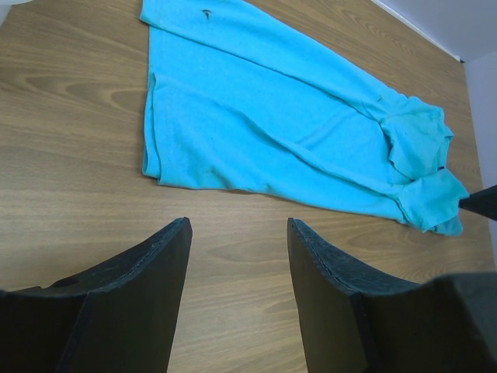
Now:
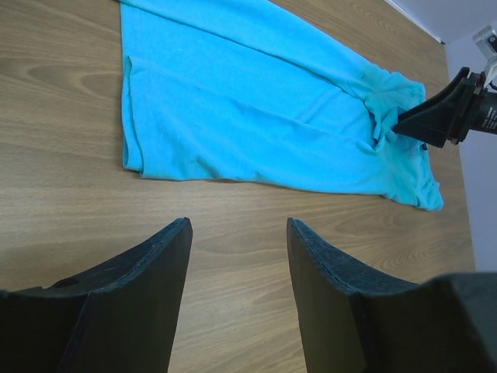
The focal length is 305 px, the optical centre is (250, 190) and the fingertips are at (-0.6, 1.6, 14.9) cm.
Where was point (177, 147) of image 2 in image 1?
[193, 157]
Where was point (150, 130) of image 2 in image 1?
[168, 141]
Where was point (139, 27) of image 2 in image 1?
[165, 48]
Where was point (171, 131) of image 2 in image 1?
[188, 142]
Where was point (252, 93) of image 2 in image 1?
[268, 110]
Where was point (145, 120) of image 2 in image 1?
[165, 131]
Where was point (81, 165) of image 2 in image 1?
[108, 172]
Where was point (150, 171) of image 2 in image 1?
[167, 178]
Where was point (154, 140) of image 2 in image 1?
[172, 149]
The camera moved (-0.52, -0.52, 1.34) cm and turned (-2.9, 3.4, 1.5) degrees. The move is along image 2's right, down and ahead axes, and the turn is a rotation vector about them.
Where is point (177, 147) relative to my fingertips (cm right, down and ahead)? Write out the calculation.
In image 1: (193, 157)
Lens distortion: small
With the camera's turn undone = (193, 157) rotated by (2.9, -3.4, -1.5) degrees = (173, 143)
Parallax in x = 173 - 177 = -4 px, too small to triangulate
Estimated depth ≈ 28.2 cm
Right of the camera = (x - centre x) * depth / focal length = (177 - 250) * 28.2 / 305 = -6.7 cm
Down from the camera = (y - centre y) * depth / focal length = (147 - 190) * 28.2 / 305 = -4.0 cm
From the fingertips = (right, down, depth) - fingertips = (-6.7, -4.0, 28.2) - (-0.6, 1.6, 14.9) = (-6.1, -5.6, 13.3) cm
Is that point where the fingertips would close? no
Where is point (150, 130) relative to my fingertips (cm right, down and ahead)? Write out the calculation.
In image 1: (168, 141)
Lens distortion: small
With the camera's turn undone = (168, 141) rotated by (2.9, -3.4, -1.5) degrees = (146, 126)
Parallax in x = 146 - 150 = -4 px, too small to triangulate
Estimated depth ≈ 27.2 cm
Right of the camera = (x - centre x) * depth / focal length = (150 - 250) * 27.2 / 305 = -8.9 cm
Down from the camera = (y - centre y) * depth / focal length = (130 - 190) * 27.2 / 305 = -5.4 cm
From the fingertips = (right, down, depth) - fingertips = (-8.9, -5.4, 27.2) - (-0.6, 1.6, 14.9) = (-8.3, -7.0, 12.3) cm
Is that point where the fingertips would close? no
